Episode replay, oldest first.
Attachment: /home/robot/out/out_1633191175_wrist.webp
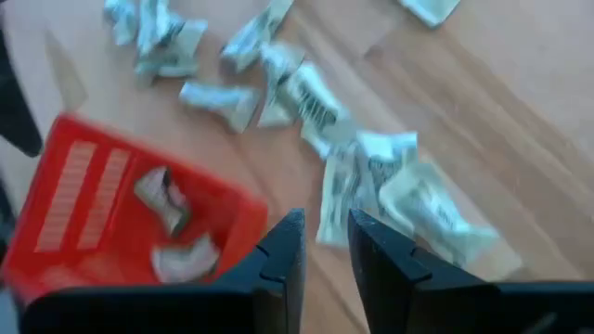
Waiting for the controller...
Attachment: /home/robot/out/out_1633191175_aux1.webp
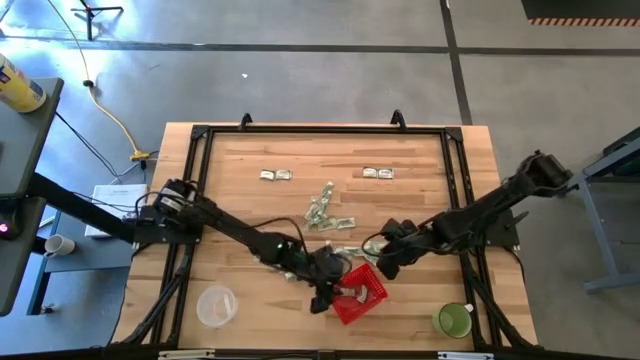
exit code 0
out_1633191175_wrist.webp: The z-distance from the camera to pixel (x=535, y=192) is 14.9 cm.
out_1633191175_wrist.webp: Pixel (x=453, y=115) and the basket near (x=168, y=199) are 19.3 cm apart.
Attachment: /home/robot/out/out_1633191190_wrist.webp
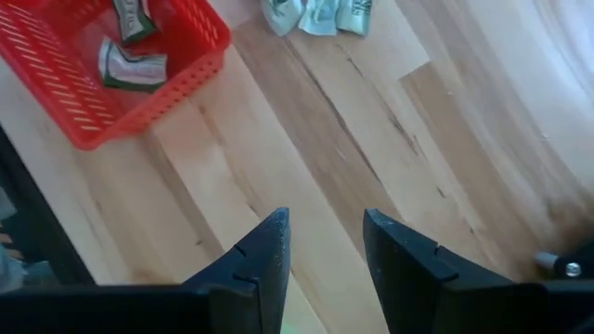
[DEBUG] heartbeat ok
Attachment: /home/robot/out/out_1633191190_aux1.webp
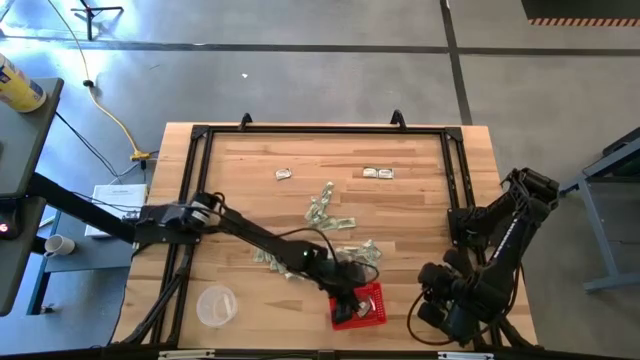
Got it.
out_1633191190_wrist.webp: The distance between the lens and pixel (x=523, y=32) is 25.0 cm.
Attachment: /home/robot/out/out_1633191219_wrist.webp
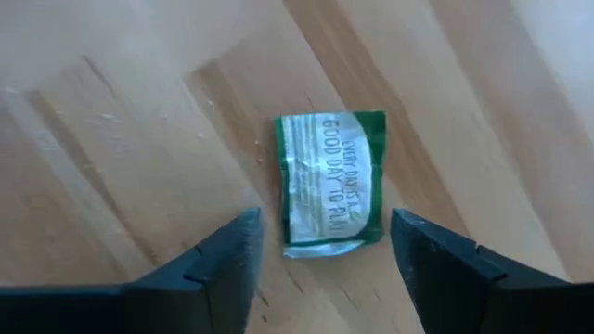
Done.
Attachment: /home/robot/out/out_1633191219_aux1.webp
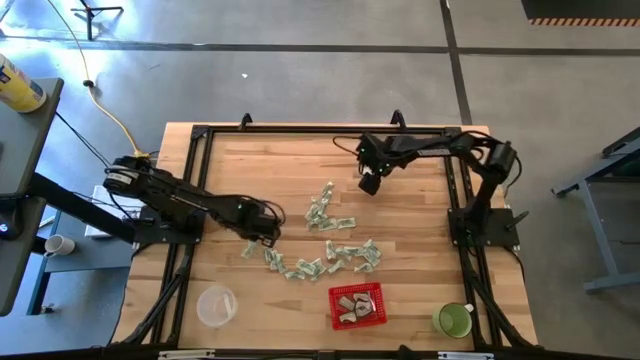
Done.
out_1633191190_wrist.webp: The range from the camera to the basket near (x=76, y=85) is 20.7 cm.
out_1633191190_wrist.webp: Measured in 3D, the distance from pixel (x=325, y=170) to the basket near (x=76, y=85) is 18.7 cm.
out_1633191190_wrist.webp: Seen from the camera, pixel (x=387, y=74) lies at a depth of 24.2 cm.
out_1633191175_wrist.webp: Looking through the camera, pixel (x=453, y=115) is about 16.5 cm away.
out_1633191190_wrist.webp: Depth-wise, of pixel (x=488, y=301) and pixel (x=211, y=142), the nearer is pixel (x=488, y=301).
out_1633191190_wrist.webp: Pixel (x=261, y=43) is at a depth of 23.8 cm.
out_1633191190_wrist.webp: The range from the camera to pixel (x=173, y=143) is 23.1 cm.
